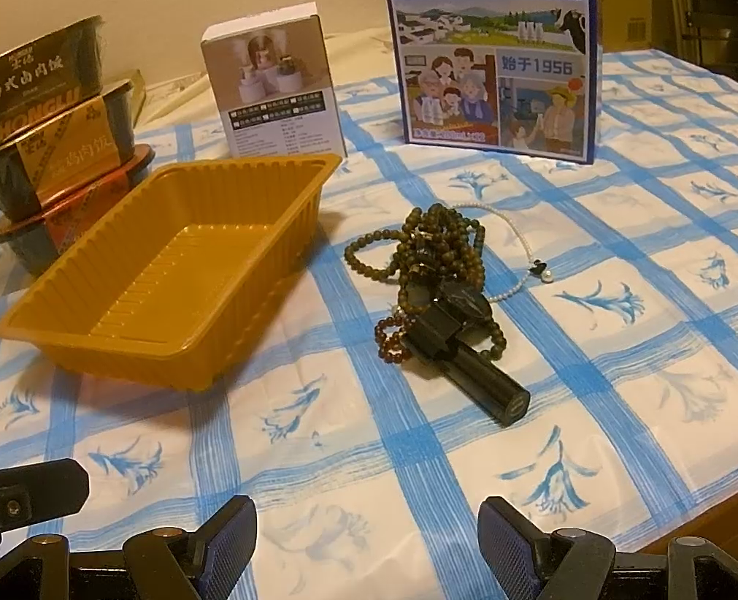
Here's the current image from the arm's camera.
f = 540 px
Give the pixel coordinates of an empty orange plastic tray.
(179, 280)
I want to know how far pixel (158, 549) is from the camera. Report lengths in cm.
8.2 cm.
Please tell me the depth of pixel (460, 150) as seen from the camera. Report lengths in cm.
61.3 cm.
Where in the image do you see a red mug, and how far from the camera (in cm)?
There isn't a red mug in this view.
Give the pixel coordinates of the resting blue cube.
I can't see the resting blue cube here.
